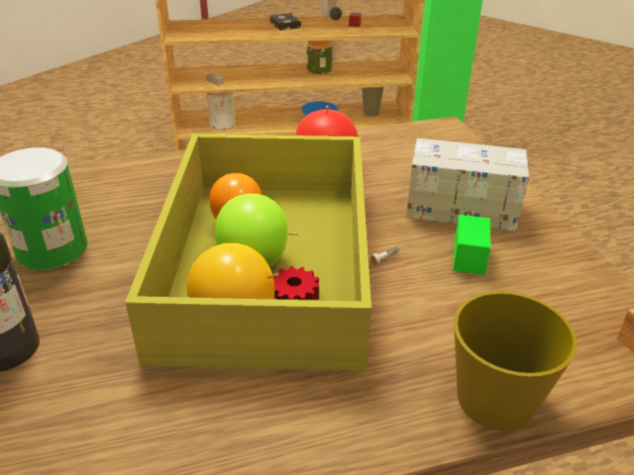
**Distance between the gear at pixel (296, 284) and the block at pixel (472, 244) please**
Roughly 7.2 inches.

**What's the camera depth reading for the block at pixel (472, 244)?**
Roughly 25.4 inches.

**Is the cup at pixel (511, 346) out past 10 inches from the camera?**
Yes.

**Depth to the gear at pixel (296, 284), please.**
Roughly 24.8 inches.

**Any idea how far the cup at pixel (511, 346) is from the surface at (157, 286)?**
Roughly 12.6 inches.

